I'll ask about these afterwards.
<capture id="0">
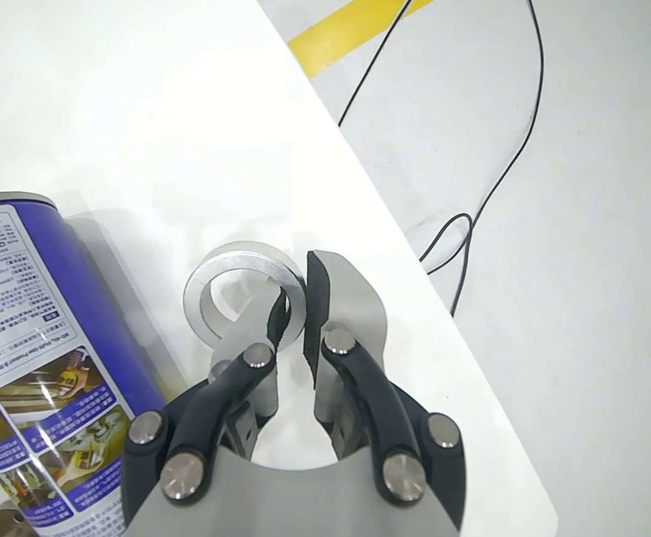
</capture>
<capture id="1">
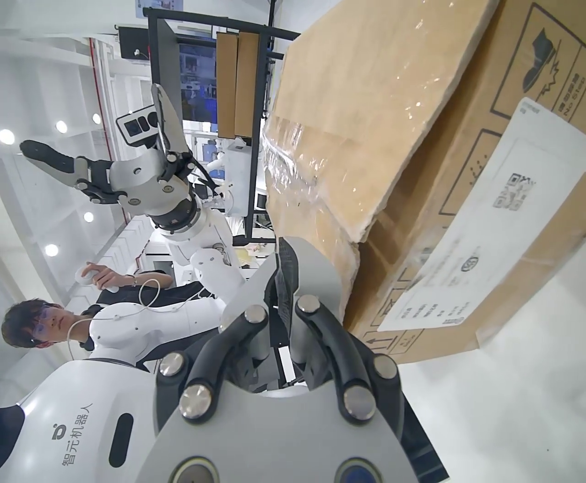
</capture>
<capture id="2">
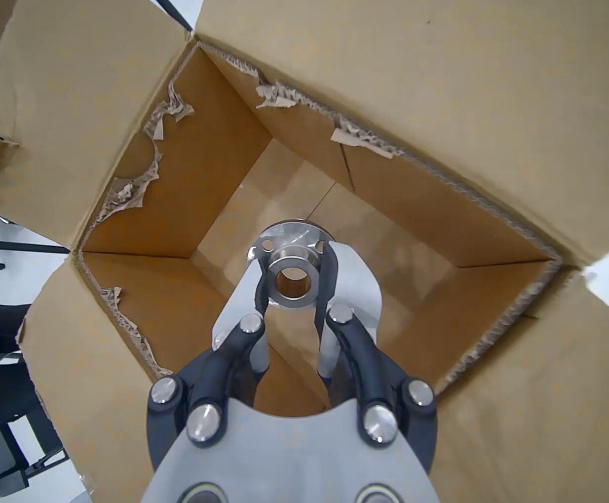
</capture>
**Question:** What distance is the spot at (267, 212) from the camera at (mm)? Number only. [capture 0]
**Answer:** 143

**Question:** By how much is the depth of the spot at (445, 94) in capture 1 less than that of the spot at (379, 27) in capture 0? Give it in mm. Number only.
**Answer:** 594

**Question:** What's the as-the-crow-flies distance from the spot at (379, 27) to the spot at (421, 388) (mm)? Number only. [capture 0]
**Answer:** 809

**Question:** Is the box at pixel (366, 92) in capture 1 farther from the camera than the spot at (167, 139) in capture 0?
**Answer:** No

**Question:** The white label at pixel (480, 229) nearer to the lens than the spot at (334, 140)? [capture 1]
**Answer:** Yes

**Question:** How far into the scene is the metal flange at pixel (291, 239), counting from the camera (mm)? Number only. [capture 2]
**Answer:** 140

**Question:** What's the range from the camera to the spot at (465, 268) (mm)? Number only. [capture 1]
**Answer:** 124

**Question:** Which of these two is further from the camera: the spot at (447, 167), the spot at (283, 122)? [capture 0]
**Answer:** spot at (447, 167)

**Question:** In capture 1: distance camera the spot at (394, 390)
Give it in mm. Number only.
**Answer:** 61

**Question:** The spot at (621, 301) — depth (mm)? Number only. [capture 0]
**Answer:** 798

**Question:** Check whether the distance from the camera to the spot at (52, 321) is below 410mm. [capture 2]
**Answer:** Yes

